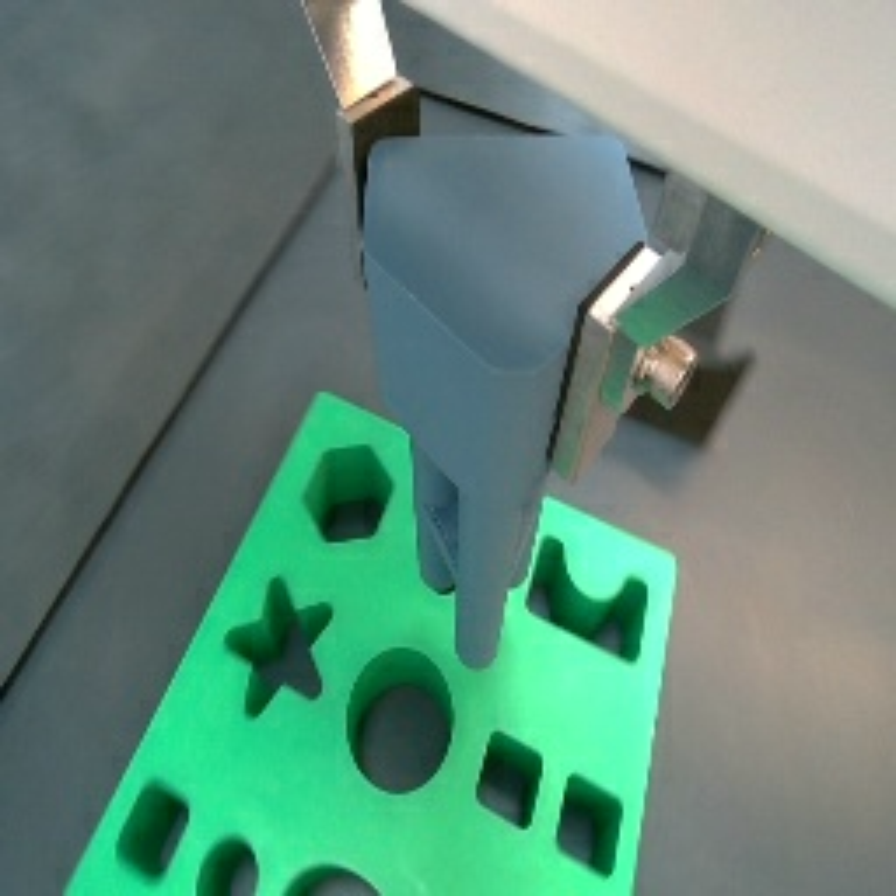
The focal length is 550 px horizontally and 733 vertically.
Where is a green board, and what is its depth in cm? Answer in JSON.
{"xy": [253, 761], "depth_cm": 25.9}
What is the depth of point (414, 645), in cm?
28.5
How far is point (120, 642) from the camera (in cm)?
33.1
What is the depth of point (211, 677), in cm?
27.5
